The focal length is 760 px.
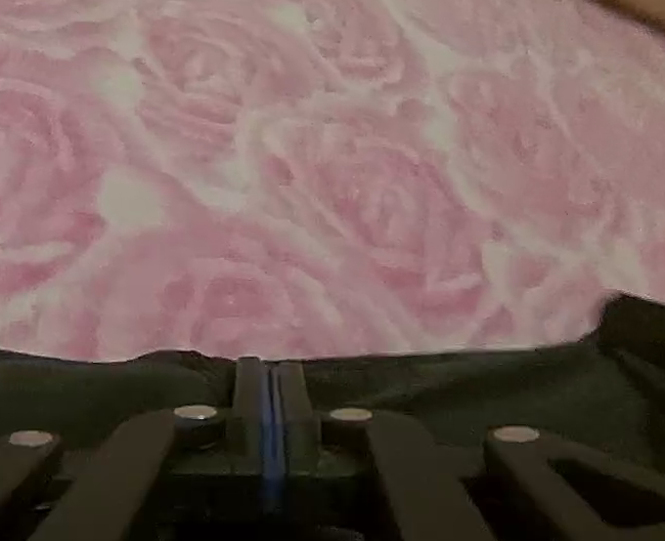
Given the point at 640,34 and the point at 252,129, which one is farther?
the point at 640,34

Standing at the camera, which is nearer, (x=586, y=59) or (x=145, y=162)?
(x=145, y=162)

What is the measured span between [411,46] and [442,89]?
37mm

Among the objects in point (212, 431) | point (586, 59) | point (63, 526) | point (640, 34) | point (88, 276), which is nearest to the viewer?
point (63, 526)

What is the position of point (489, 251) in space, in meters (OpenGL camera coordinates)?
(0.068, 0.008, -0.329)

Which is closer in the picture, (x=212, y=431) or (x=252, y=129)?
(x=212, y=431)

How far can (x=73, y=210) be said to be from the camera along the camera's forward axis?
0.768ft

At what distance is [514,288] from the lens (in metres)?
0.32

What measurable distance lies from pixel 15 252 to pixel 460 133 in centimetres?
24.7

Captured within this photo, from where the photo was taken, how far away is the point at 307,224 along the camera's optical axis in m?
0.28

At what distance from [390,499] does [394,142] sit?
28.4 cm

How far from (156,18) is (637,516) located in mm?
309

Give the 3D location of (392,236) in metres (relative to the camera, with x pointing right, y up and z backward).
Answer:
(0.024, 0.013, -0.304)

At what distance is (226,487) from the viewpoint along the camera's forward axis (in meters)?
0.10

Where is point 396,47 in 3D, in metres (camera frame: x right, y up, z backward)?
(0.037, 0.125, -0.421)

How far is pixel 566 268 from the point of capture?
0.35m

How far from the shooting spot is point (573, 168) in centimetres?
42.5

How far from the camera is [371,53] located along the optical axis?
1.316ft

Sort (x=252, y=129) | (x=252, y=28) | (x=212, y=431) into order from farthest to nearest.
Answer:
(x=252, y=28) > (x=252, y=129) > (x=212, y=431)

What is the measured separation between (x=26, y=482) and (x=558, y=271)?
0.977ft

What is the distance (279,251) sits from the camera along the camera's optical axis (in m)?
0.27

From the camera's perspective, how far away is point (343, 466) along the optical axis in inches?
4.01

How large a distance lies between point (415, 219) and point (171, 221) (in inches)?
4.37
